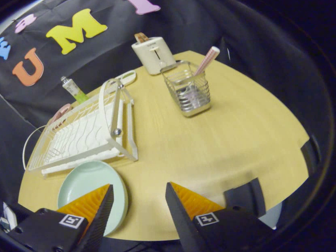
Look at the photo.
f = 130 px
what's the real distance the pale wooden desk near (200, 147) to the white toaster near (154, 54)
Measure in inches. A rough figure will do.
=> 16 inches
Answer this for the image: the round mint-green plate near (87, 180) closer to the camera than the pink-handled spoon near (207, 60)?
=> no
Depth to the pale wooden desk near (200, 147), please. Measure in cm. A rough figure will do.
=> 22 centimeters
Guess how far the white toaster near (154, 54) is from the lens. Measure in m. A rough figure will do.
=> 0.42 meters
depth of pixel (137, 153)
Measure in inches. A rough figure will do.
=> 9 inches
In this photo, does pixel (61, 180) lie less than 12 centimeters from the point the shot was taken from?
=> no
